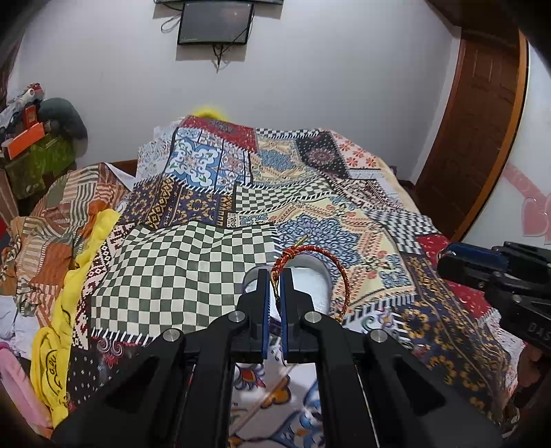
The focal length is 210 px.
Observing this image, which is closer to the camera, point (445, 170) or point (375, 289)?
point (375, 289)

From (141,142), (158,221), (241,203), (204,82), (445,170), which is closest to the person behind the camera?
(158,221)

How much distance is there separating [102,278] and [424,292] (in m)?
0.451

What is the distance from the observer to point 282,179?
0.525m

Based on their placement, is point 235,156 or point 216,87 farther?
point 216,87

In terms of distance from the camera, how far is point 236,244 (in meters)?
0.287

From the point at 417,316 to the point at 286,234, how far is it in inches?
8.30

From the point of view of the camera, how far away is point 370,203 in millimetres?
428

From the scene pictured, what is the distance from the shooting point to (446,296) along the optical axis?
0.730 feet

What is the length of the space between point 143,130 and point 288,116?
3.191 ft

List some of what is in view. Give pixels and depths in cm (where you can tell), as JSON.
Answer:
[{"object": "red bracelet", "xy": [339, 272]}, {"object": "heart box", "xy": [318, 275], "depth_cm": 24.1}]

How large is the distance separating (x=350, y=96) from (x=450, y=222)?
4.543 feet

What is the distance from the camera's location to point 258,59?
38.96 inches

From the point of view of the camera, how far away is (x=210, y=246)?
28.5cm

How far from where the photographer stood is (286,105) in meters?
1.244

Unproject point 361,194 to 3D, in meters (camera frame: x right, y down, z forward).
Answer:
(0.196, -0.062, 0.456)

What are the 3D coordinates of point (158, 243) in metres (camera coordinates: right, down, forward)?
(-0.159, 0.029, 0.256)

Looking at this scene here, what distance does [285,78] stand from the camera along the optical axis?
1107mm
